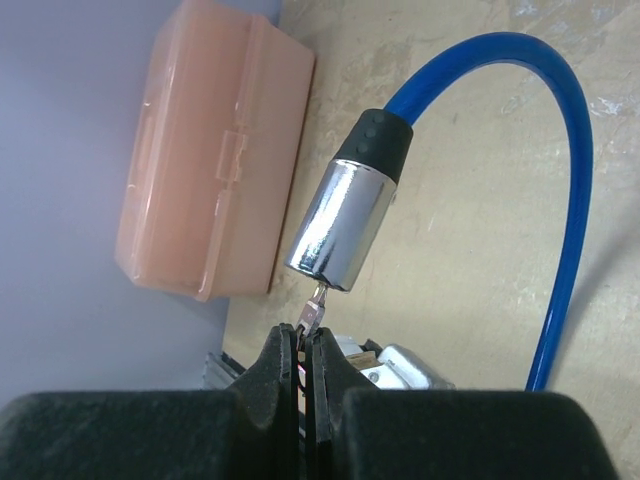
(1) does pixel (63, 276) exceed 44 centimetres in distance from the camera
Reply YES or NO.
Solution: YES.
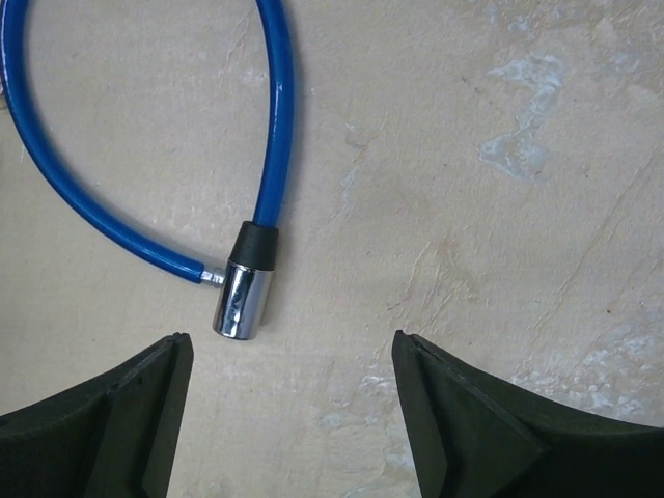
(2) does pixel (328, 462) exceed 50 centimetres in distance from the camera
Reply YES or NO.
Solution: NO.
